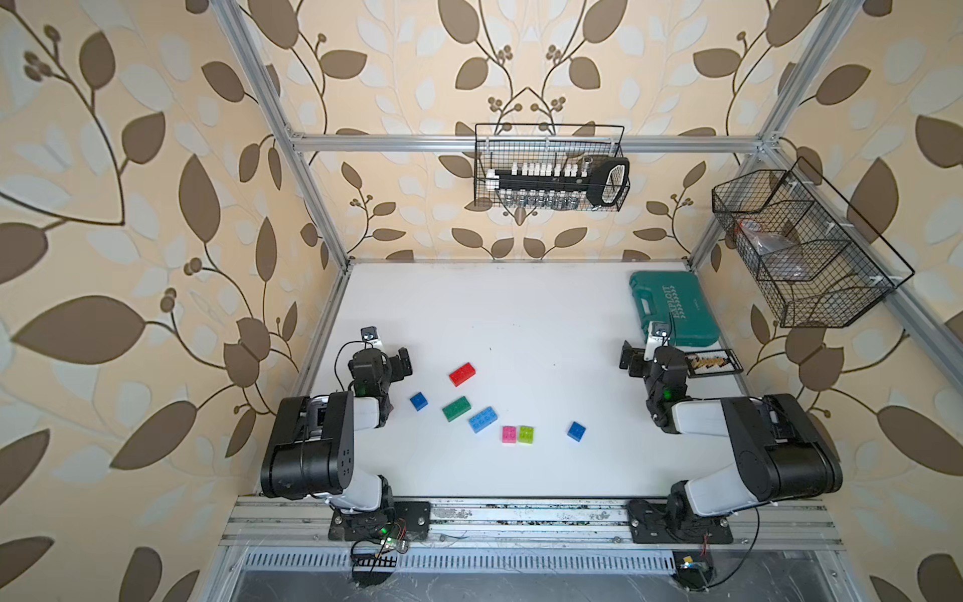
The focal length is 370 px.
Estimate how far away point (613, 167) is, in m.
0.823
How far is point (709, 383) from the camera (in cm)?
95.0
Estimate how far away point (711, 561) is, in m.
0.719
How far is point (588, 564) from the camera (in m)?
0.712
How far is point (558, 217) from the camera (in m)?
1.133
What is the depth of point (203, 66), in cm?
68.9
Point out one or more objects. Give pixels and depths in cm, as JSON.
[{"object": "aluminium frame post", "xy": [835, 21], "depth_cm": 72.3}, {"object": "horizontal aluminium frame bar", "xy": [291, 144], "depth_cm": 93.4}, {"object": "plastic bag in basket", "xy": [781, 257], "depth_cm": 71.3}, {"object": "black socket set holder", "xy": [601, 181], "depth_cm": 84.9}, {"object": "aluminium base rail", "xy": [462, 525], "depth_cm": 76.2}]
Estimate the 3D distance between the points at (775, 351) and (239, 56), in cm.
139.9
